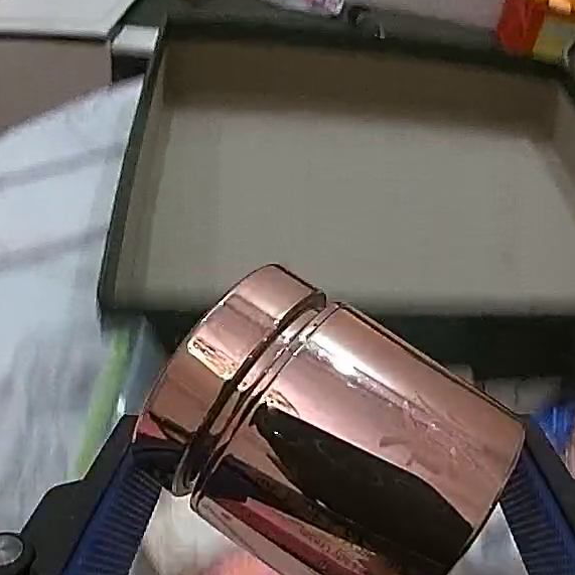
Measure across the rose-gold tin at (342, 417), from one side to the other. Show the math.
True size ≈ 4.3 cm
Edge pixels: (253, 553), (395, 337)
Apparent size = √((395 − 253)² + (553 − 337)²) = 258 px
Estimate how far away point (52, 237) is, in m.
0.292
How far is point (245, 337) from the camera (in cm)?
9.7
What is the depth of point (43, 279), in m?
0.272
